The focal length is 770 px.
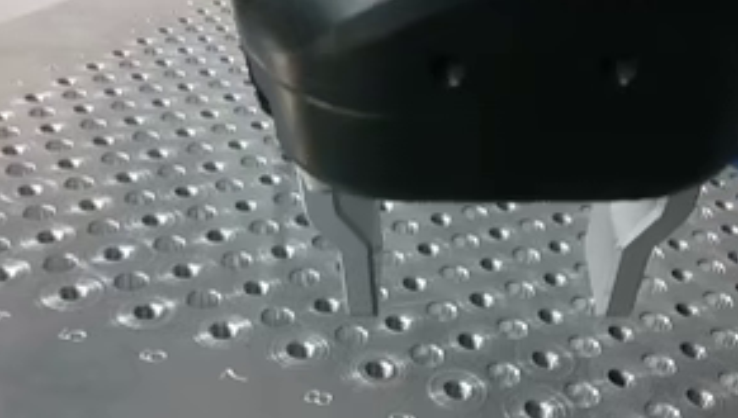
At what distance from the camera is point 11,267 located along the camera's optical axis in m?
0.209

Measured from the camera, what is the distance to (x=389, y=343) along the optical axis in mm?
196

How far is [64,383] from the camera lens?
17.3cm

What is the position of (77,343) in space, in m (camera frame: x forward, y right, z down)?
(0.186, -0.068, 0.032)

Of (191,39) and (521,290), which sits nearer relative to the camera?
(521,290)

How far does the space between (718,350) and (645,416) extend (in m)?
0.041

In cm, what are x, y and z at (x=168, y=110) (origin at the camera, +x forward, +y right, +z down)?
(30.6, -7.6, -3.7)

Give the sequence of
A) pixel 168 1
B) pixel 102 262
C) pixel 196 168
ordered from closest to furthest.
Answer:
pixel 102 262 < pixel 196 168 < pixel 168 1

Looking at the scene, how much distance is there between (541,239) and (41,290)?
148 millimetres

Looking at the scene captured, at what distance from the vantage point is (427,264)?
0.756 feet

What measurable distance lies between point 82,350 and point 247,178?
96 millimetres

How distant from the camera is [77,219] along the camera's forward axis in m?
0.232

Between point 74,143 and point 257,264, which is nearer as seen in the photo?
point 257,264

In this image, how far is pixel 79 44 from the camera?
35.8cm

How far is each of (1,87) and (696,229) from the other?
26.3cm

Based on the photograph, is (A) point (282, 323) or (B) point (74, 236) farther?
(B) point (74, 236)

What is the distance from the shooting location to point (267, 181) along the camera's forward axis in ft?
0.883

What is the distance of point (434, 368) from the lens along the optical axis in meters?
0.189

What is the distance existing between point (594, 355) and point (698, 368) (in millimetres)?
29

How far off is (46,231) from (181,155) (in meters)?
0.061

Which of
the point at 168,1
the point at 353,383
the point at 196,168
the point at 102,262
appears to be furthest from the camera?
the point at 168,1

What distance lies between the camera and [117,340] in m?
0.187

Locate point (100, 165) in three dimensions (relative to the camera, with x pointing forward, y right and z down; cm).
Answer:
(26.2, -8.7, -1.4)
